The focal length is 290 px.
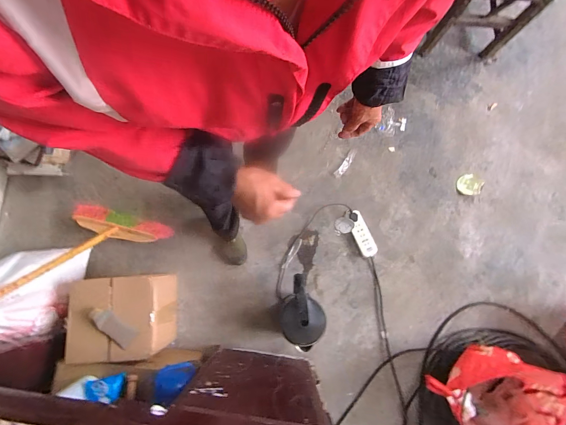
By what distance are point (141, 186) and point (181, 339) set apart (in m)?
0.65

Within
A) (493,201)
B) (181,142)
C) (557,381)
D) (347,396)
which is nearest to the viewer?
(181,142)

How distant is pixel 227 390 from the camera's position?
0.66 m

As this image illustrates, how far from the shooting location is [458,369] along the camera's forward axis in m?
0.90

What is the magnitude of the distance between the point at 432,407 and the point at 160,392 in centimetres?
98.7

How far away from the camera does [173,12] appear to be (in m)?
0.12

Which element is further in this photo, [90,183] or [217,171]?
[90,183]

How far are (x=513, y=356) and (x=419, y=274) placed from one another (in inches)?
14.30

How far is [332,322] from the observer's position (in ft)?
3.65

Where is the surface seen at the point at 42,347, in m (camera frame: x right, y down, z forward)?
(-0.768, 0.430, 0.902)

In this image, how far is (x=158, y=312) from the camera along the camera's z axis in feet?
2.93

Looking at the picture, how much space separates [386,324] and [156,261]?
948 millimetres

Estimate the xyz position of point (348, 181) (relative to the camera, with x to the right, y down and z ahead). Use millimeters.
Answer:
(279, -133, 1226)

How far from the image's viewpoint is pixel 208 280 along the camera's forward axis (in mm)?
1156

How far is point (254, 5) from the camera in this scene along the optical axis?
13.4cm

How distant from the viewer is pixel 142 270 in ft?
3.71

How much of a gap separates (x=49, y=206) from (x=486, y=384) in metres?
1.79

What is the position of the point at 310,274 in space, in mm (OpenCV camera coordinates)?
(109, 244, 1141)

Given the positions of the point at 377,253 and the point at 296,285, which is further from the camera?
the point at 377,253

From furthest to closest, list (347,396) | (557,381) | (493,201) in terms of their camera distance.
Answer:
(493,201), (347,396), (557,381)

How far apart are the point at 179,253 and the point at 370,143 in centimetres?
92.8

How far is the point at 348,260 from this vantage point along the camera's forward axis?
1158 mm

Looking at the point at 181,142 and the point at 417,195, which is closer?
the point at 181,142
